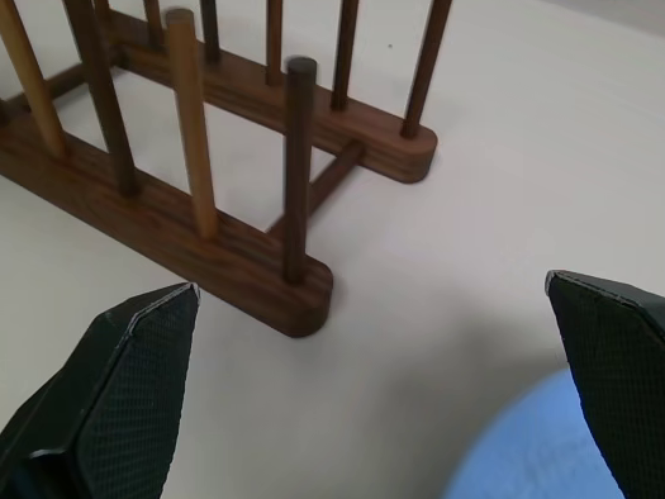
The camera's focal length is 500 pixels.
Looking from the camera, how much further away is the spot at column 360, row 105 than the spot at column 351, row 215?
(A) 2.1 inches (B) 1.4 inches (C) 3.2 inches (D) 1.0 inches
(B) 1.4 inches
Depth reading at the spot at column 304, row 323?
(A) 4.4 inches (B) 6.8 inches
(B) 6.8 inches
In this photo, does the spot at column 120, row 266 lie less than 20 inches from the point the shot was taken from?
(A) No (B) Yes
(B) Yes
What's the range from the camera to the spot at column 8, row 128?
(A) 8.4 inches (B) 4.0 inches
(A) 8.4 inches
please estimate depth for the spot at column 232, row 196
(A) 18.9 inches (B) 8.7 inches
(B) 8.7 inches
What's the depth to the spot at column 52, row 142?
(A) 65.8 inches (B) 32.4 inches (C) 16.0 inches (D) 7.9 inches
(D) 7.9 inches
